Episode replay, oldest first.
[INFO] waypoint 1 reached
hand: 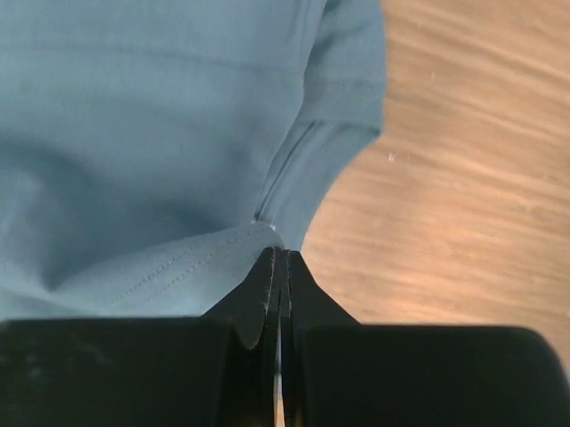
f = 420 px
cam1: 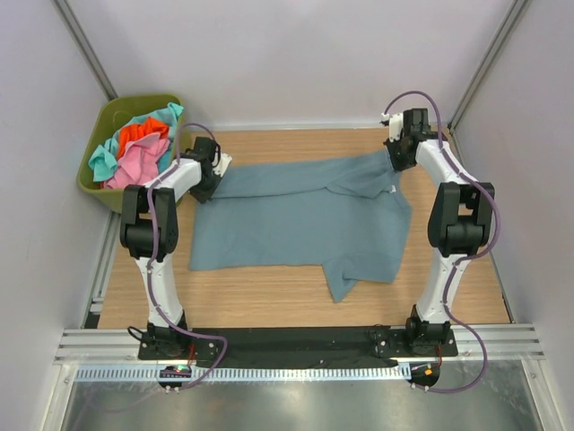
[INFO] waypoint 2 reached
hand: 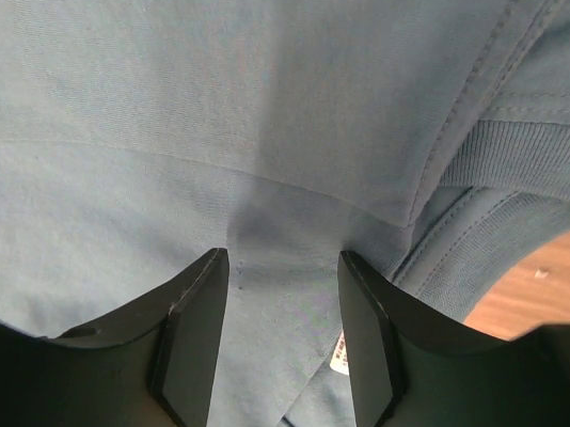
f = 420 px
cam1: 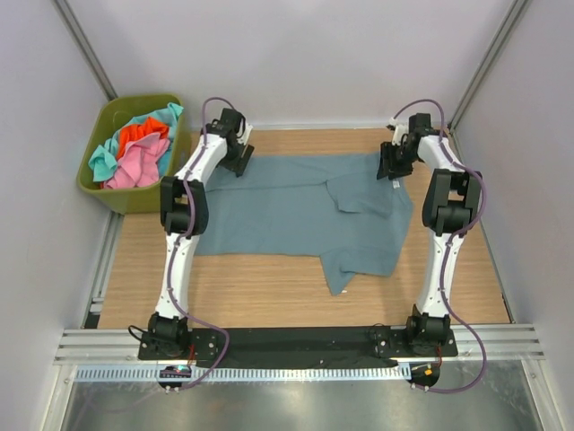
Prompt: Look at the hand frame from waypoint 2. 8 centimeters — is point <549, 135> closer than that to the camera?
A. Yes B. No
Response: B.

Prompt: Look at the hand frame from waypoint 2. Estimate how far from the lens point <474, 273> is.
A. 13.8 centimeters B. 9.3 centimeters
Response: A.

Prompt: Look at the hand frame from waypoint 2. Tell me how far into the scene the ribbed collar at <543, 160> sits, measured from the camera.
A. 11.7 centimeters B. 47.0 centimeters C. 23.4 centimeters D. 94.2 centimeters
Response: A.

